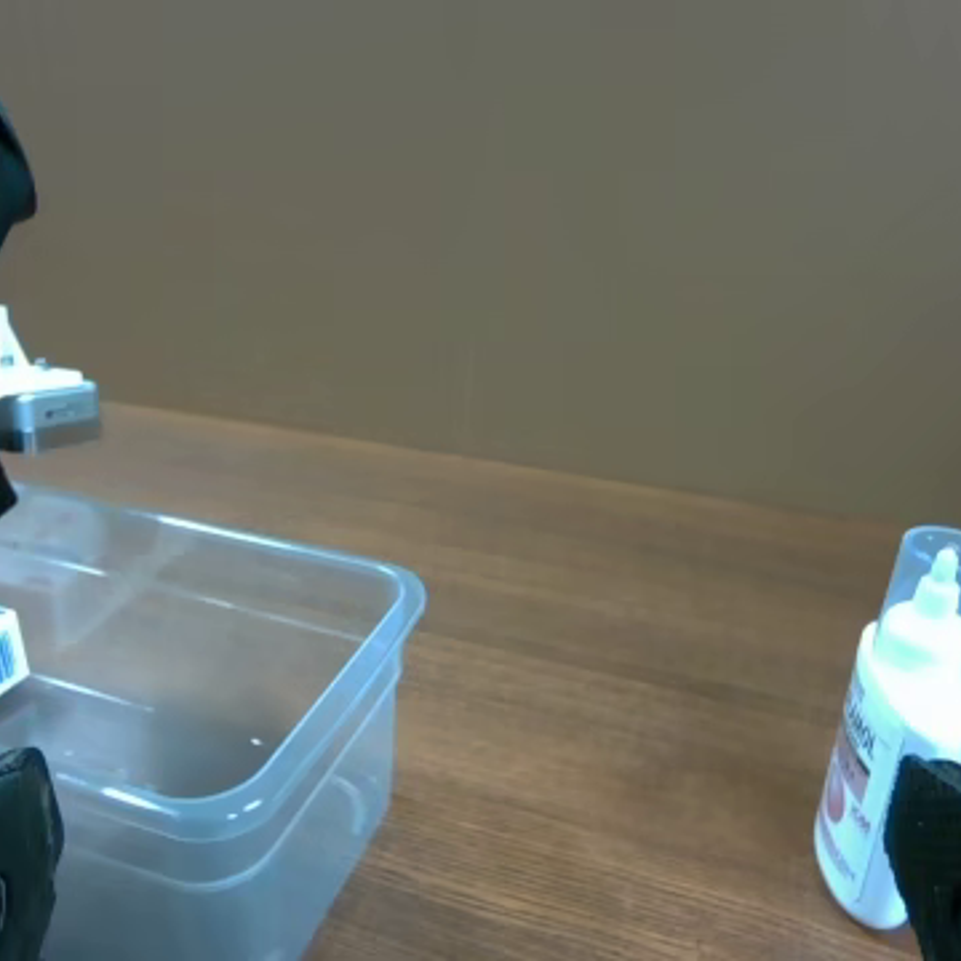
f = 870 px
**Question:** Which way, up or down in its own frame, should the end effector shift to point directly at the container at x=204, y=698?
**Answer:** down

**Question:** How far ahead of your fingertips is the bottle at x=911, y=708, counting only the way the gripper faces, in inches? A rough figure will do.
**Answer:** 6

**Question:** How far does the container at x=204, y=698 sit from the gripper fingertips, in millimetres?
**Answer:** 311

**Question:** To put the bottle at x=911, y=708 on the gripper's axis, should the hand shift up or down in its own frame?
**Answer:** down

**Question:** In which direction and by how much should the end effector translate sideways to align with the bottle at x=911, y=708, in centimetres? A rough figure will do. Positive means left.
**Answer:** -13

